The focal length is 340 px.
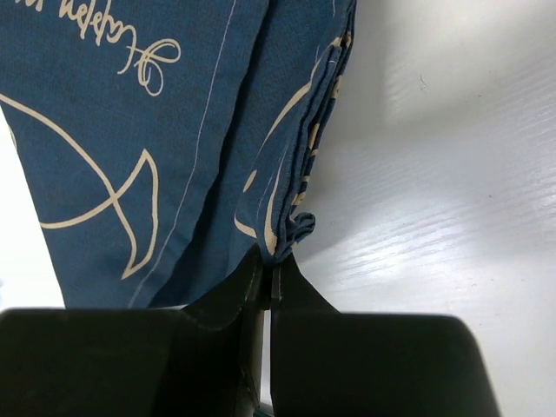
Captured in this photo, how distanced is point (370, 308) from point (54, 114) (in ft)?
0.84

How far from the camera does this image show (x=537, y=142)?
14.5 cm

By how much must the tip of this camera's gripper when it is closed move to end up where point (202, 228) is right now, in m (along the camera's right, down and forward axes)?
(-0.050, -0.004, 0.082)

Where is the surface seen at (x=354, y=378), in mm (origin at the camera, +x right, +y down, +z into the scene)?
(6, 15, 30)

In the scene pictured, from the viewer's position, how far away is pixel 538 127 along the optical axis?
0.14 metres

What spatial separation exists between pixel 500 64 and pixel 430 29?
32 mm

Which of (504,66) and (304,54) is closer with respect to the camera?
(504,66)

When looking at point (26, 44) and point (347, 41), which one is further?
point (26, 44)

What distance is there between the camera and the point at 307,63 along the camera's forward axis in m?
0.17

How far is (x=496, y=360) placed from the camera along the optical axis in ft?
0.64

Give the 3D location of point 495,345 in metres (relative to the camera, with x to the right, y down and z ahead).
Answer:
(0.119, 0.079, 0.191)

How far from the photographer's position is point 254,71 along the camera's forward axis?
0.18m

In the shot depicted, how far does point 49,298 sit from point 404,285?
1.261 feet

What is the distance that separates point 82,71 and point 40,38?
36 mm

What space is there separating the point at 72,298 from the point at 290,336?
0.33 m

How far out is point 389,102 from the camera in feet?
0.53

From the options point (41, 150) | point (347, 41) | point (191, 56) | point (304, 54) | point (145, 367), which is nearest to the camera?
point (145, 367)

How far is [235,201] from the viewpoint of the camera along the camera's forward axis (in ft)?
0.70

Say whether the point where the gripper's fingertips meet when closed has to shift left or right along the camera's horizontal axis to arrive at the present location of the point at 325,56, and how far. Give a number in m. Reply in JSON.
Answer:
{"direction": "right", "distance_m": 0.022}

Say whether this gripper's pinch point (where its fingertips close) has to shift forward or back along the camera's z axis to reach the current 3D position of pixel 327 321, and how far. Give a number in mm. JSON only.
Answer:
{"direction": "back", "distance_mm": 116}

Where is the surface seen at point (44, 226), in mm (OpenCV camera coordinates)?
(-199, 17, 278)

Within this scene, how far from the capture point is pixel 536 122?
0.14 meters

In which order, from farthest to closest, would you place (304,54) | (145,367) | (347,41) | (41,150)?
(41,150), (304,54), (347,41), (145,367)

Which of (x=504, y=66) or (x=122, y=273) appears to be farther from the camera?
(x=122, y=273)

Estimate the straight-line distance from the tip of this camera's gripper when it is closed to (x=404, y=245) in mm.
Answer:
81

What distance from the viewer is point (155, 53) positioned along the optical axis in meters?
0.19

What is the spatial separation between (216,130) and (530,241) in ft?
0.57
